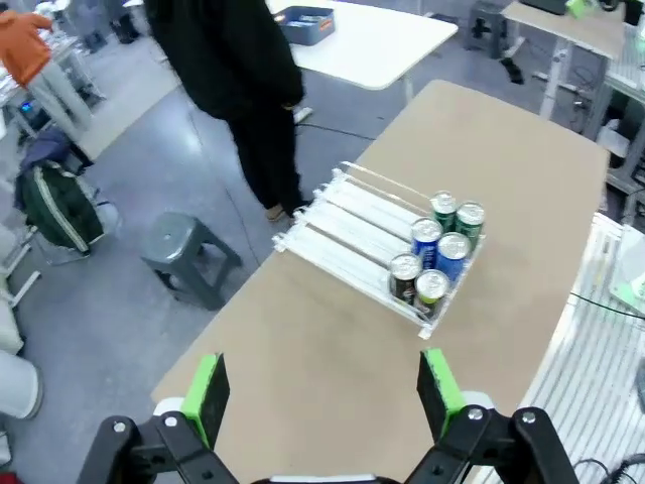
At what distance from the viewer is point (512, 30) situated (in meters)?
2.671

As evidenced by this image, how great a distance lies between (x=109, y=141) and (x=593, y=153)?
3.498m

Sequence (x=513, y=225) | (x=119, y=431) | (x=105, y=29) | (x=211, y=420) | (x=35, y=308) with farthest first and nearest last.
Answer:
(x=105, y=29), (x=35, y=308), (x=513, y=225), (x=211, y=420), (x=119, y=431)

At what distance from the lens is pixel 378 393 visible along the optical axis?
604 mm

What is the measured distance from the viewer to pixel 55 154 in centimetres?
163.7

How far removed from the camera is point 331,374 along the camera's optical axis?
63.7cm

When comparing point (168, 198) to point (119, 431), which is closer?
point (119, 431)

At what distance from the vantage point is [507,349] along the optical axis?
59.6 centimetres

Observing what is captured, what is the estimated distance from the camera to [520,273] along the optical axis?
668 millimetres

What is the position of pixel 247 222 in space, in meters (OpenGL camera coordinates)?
(-0.438, 0.123, -2.035)

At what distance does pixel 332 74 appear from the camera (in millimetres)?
1158

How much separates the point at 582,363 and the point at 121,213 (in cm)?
265.6

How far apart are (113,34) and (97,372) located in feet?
19.561

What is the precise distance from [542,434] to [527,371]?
59.2 centimetres

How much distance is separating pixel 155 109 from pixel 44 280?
180.4cm

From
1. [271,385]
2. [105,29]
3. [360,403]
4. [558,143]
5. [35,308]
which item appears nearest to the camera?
[360,403]

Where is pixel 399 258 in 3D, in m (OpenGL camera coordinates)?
(0.127, -0.025, -0.601)

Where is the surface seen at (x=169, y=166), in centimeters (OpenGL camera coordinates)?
(-112.6, 56.2, -244.2)

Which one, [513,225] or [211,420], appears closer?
[211,420]

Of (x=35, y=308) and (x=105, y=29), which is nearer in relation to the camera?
(x=35, y=308)

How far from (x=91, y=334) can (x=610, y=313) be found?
239.6 cm

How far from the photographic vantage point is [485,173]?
814 millimetres

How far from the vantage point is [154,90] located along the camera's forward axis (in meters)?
3.186
